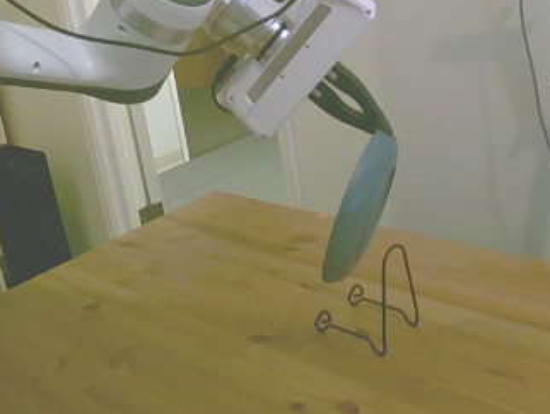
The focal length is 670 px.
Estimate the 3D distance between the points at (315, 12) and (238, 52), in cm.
9.3
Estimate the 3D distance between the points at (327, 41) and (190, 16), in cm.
15.6
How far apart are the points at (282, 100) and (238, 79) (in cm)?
5.5
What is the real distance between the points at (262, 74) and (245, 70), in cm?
1.9
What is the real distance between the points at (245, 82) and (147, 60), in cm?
12.8
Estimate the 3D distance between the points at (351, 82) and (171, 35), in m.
0.204
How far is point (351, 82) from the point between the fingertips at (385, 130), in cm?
7.0
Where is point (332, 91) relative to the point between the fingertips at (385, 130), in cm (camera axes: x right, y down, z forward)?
-6.0, -4.4, -1.2
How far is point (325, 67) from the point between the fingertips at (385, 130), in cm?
10.1
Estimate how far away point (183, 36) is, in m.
0.652
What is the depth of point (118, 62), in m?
0.655
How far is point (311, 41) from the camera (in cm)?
72.0
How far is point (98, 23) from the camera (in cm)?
65.1
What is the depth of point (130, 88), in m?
0.678
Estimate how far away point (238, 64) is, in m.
0.760
